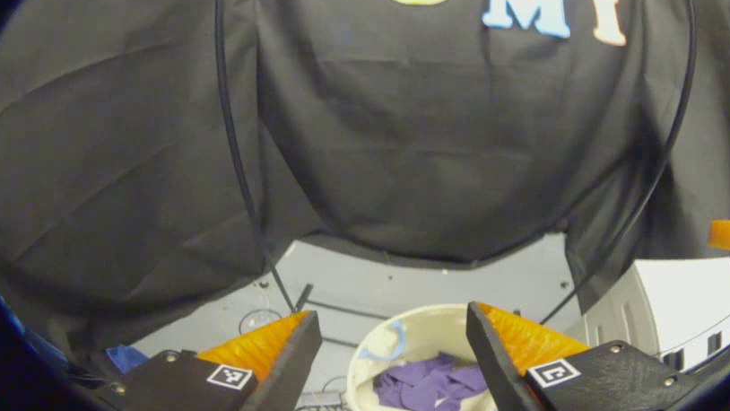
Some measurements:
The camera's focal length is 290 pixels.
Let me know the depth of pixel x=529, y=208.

about 1.120 m

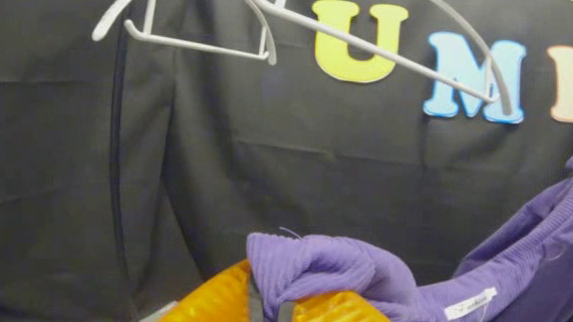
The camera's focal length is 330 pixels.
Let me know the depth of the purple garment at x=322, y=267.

about 0.123 m

